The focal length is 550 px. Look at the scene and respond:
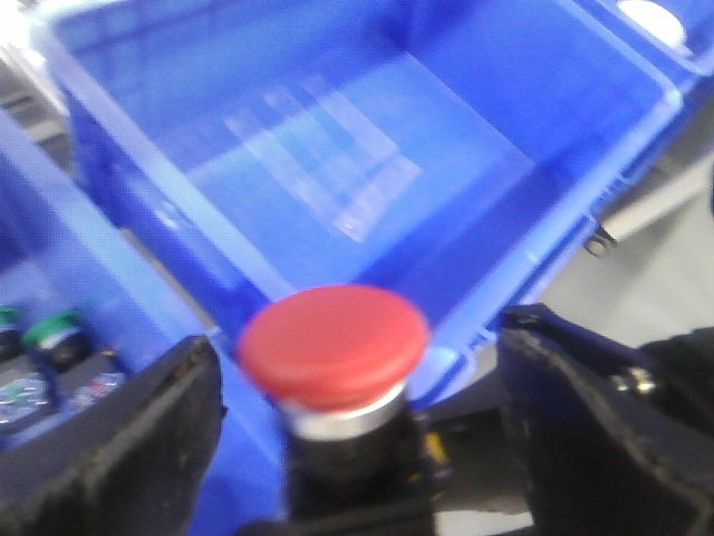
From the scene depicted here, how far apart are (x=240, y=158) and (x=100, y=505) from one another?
0.479 m

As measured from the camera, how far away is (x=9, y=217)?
0.383 m

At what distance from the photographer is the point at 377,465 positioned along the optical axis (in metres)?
0.131

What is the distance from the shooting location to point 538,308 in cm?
21.6

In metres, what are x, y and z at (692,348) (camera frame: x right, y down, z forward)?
(0.095, 0.030, 0.158)

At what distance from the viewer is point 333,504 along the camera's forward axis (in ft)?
0.431

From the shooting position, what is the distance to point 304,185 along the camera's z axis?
1.754ft

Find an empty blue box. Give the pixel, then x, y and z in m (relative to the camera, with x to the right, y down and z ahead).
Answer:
[368,168], at (0.011, -0.078, 0.569)

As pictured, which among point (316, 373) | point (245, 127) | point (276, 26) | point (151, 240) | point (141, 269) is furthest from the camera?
point (245, 127)

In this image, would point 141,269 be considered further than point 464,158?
No

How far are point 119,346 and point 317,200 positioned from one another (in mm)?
231

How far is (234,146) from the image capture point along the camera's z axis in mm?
531

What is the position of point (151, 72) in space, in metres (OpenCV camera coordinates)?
(-0.163, -0.134, 0.433)

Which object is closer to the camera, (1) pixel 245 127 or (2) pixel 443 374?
(2) pixel 443 374

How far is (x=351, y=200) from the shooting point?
54.3 cm

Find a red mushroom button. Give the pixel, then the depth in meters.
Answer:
(336, 347), 0.123 meters

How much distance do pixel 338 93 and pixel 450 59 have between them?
140 millimetres

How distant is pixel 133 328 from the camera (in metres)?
0.308

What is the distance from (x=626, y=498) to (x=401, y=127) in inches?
22.04
